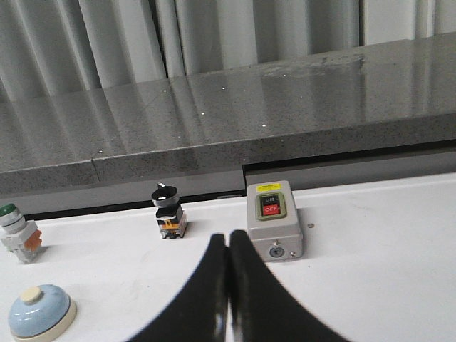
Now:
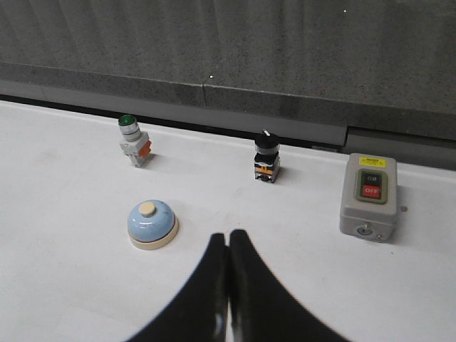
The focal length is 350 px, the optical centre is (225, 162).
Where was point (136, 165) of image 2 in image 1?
[25, 262]
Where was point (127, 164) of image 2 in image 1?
[14, 263]
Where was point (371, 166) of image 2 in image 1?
[267, 190]
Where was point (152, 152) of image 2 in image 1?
[43, 243]
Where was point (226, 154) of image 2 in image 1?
[130, 225]
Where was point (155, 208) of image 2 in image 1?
[42, 292]
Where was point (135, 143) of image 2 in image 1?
[19, 234]
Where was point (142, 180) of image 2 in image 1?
[32, 275]
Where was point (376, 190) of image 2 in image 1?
[275, 207]
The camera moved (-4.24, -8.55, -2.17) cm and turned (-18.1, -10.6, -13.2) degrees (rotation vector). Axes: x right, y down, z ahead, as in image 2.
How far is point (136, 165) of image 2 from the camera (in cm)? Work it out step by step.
Match in image 1: (25, 262)
Lens distortion: small
Without the rotation = (25, 262) rotated by (18.1, 10.6, 13.2) degrees = (103, 110)
Disparity in y = 110 - 165 = -55 px
Pixels from centre = 110 - 162 = -52 px
Depth = (focal length * move down - pixels from centre * move ahead) / disparity = (350 * (-8.55) - (-52) * (-2.17)) / (-55) = (-2992.5 - 112.84) / (-55) = -3105.34 / (-55) = 56.5 cm
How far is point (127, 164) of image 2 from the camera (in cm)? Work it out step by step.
Match in image 1: (14, 263)
Lens distortion: small
Without the rotation = (14, 263) rotated by (18.1, 10.6, 13.2) degrees = (94, 109)
Disparity in y = 109 - 164 = -55 px
Pixels from centre = 109 - 162 = -53 px
Depth = (focal length * move down - pixels from centre * move ahead) / disparity = (350 * (-8.55) - (-53) * (-2.17)) / (-55) = (-2992.5 - 115.01) / (-55) = -3107.51 / (-55) = 56.5 cm
